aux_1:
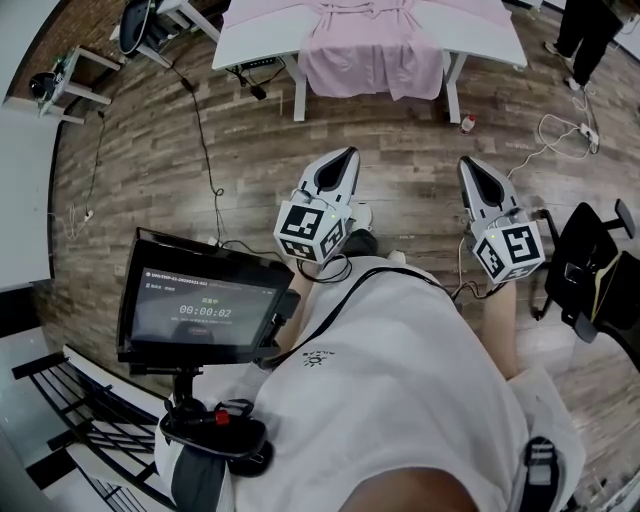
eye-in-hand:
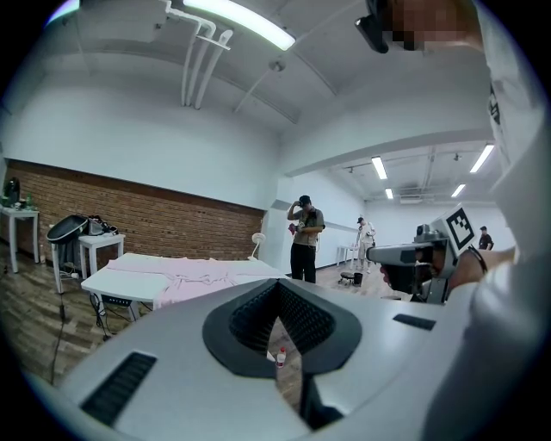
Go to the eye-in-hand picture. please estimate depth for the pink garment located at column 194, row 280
59 cm

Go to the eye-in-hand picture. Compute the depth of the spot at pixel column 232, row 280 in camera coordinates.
70 cm

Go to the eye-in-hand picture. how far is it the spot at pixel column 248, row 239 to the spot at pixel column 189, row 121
217 cm

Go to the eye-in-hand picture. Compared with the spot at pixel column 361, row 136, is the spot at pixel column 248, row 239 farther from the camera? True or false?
True

